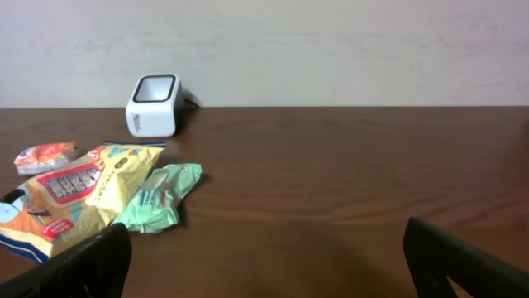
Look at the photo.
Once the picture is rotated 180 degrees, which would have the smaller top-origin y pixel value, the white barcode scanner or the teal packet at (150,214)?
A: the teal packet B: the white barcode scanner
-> A
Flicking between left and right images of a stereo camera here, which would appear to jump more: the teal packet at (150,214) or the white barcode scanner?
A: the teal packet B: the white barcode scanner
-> A
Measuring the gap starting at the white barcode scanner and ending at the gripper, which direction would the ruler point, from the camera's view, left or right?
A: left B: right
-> B
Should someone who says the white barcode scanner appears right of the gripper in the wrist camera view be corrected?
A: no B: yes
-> B
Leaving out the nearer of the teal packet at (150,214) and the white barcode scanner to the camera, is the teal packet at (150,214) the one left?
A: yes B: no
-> B
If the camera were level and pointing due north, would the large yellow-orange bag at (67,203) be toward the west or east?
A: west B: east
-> A
